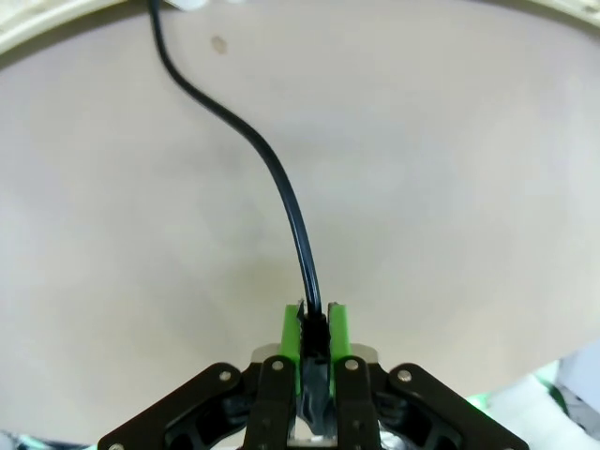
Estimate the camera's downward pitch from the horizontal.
Roughly 79 degrees.
